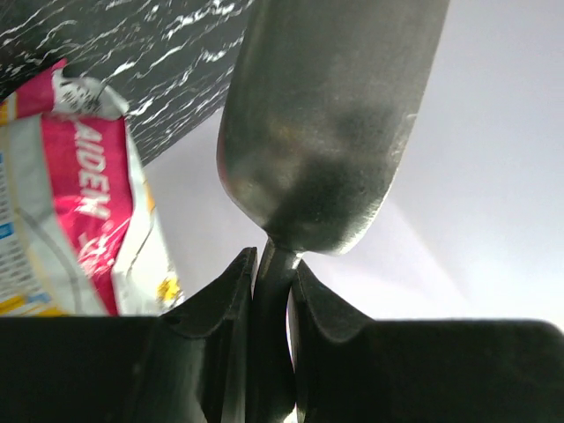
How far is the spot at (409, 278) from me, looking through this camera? 88.2 centimeters
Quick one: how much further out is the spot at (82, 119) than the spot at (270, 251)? 20.9 centimeters
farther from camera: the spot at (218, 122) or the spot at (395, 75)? The spot at (218, 122)
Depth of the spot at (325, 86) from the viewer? 8.4 centimeters
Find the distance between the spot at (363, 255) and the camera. 87.6 centimeters
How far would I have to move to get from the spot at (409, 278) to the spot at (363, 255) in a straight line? 13.5 centimeters
